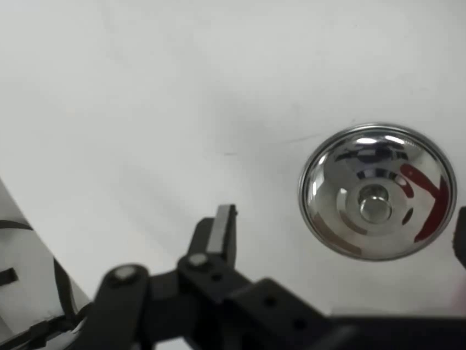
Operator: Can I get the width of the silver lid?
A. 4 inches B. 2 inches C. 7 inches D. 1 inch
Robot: A.
